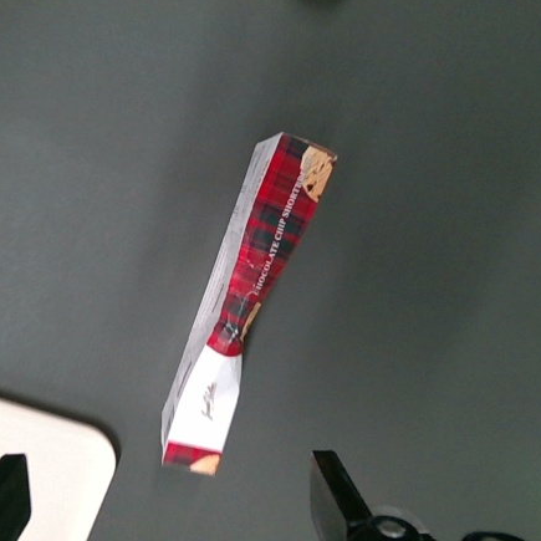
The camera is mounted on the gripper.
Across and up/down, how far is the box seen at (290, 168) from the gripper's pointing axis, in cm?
The gripper should go 6.3 cm right and 10.6 cm up.
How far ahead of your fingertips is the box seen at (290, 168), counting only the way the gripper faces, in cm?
12.6 cm or so.
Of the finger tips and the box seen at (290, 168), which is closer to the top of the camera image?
The box seen at (290, 168) is closer to the top edge than the finger tips.
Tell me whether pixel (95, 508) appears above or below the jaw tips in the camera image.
In the camera image, pixel (95, 508) is below the jaw tips.
